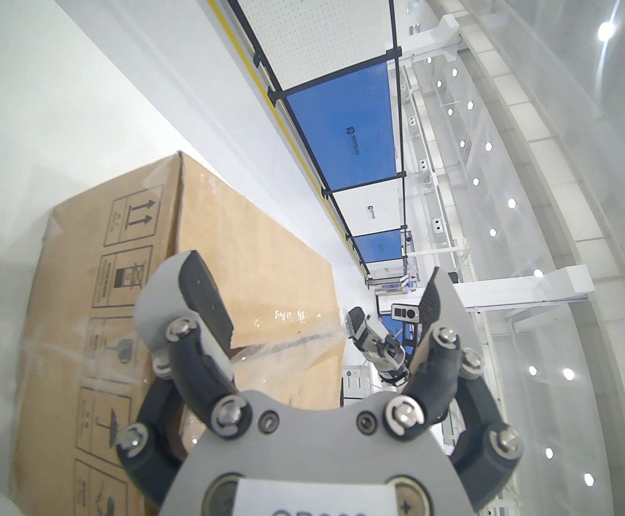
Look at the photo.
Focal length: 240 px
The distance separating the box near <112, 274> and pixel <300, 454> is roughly 0.15 m.
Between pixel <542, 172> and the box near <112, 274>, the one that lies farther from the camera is pixel <542, 172>.
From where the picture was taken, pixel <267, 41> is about 1.72 m away.
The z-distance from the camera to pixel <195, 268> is 0.09 m.
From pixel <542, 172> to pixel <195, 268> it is 7.99 m.
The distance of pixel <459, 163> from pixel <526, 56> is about 2.96 m.
